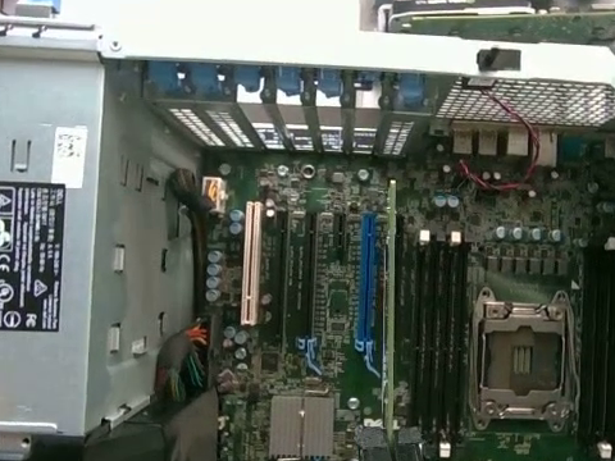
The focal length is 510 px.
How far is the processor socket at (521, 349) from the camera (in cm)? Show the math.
Real span ≈ 8.3 cm
Edges: (521, 304), (521, 419)
Span in pixels = 419 − 304 = 115 px
Distance = focal length × real span ÷ span in pixels = 510 × 8.3 ÷ 115 = 36.8 cm
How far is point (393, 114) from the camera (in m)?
0.26
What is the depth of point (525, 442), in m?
0.37
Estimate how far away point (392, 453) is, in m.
0.12
